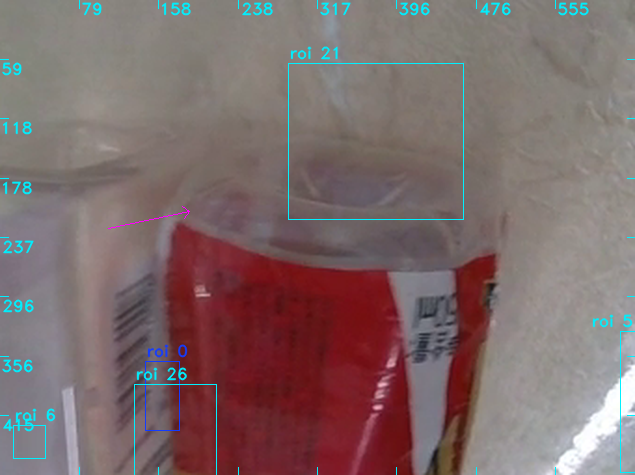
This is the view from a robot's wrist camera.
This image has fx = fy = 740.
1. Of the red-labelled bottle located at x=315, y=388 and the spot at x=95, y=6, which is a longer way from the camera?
The spot at x=95, y=6.
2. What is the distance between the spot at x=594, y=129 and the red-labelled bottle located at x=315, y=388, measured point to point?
0.080 m.
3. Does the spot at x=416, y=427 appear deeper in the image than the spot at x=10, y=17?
No.
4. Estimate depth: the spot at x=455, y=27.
0.151 m.
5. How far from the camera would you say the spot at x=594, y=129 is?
0.149 m.
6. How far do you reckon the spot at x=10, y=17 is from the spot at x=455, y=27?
0.101 m.
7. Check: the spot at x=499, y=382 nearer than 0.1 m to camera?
No.
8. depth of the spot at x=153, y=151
0.174 m.
